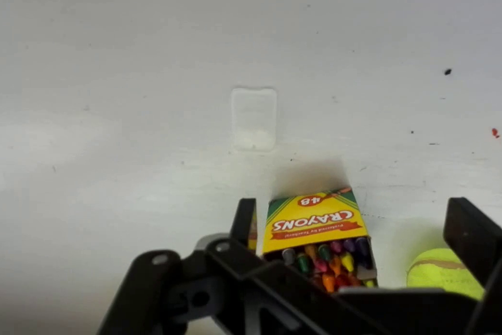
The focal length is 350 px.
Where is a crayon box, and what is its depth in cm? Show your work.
Location: (316, 236)
Edge pixels: (263, 253), (368, 235)
Span in pixels = √((368 - 263)² + (253 - 235)²) = 107 px
True span ≈ 6.8 cm
Distance = focal length · true span / span in pixels = 350 · 6.8 / 107 = 22.2 cm
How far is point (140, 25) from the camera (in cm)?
26.7
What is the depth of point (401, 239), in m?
0.320
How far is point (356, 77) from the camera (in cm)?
27.3
